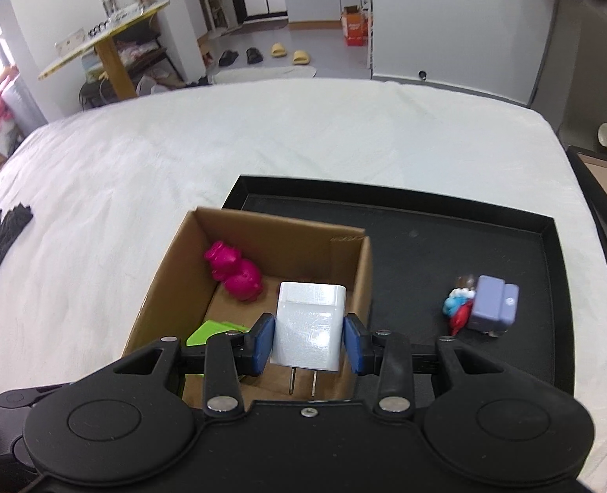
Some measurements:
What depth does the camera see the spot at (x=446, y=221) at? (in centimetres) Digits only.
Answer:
32.3
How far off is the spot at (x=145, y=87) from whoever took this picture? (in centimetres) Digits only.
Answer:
103.5
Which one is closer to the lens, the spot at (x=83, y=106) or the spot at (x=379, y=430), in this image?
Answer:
spot at (x=379, y=430)
